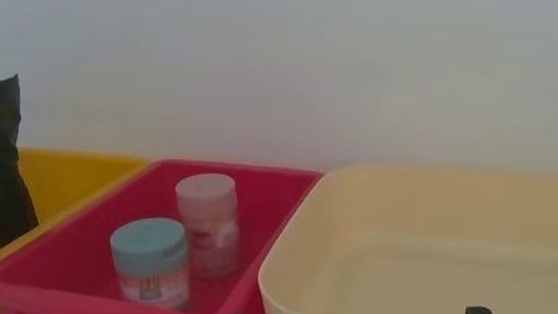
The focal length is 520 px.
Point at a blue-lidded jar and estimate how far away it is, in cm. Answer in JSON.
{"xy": [150, 245], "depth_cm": 34.6}
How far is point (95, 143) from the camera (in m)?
0.592
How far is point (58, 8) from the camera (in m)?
0.538
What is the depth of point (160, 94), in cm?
55.2
